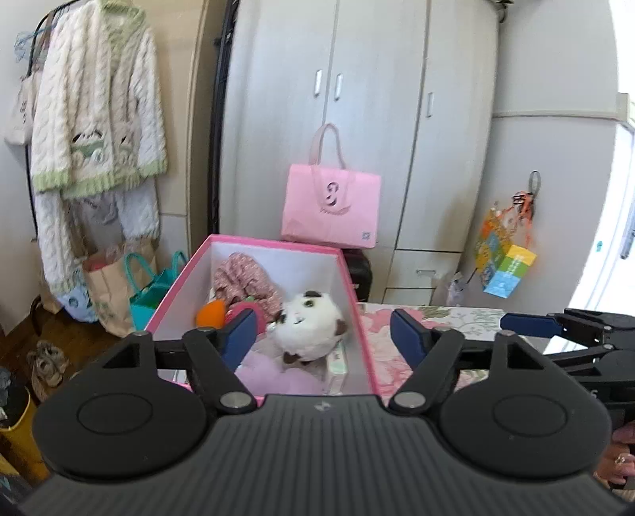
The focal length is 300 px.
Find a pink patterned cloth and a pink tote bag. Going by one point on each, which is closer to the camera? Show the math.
Pink patterned cloth: at (246, 282), depth ≈ 41.9 cm
Pink tote bag: at (331, 208), depth ≈ 96.7 cm
Comparison: 41.9 < 96.7
Closer: pink patterned cloth
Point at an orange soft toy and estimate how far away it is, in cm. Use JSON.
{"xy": [210, 312], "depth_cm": 36.4}
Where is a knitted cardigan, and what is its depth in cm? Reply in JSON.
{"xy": [97, 107], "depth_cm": 61.2}
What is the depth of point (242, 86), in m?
0.89
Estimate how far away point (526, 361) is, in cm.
6.9
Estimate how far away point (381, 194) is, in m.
1.09
